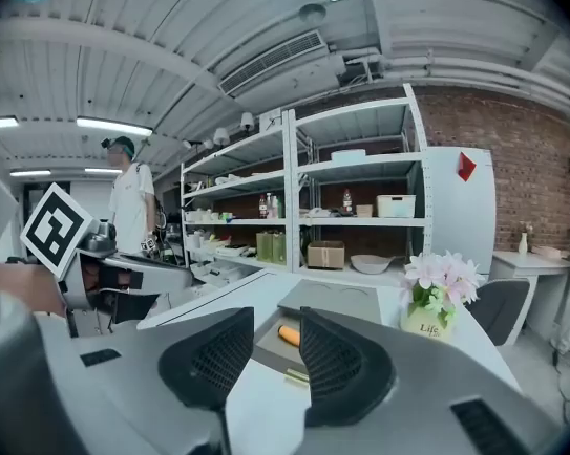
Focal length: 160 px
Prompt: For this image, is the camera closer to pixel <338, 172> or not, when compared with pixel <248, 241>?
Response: yes

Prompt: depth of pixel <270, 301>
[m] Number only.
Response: 0.47

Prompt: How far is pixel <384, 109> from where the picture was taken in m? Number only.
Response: 0.94

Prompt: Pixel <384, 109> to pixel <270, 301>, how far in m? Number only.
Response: 1.47

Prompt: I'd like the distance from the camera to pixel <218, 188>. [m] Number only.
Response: 1.74

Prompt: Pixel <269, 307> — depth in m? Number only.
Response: 0.43

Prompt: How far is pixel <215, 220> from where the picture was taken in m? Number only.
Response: 1.83

